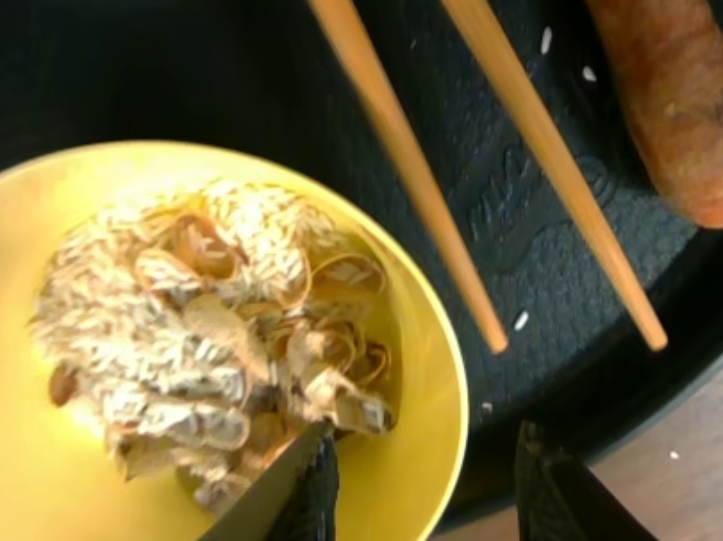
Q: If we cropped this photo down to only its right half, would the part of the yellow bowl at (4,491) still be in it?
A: No.
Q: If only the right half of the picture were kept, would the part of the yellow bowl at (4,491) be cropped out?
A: Yes.
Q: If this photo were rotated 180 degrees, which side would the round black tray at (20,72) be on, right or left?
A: Right.
